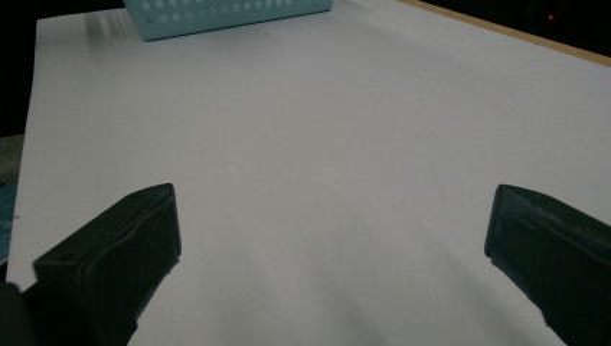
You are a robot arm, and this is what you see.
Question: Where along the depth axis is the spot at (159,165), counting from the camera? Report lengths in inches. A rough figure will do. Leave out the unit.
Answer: 8

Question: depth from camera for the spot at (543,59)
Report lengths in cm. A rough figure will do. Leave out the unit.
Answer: 33

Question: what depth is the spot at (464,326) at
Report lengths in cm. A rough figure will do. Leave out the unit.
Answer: 13

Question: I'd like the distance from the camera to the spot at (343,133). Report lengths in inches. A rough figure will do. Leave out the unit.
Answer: 9

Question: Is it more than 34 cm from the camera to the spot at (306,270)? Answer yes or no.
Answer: no

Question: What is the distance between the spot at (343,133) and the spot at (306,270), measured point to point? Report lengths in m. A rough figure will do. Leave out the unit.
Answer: 0.12

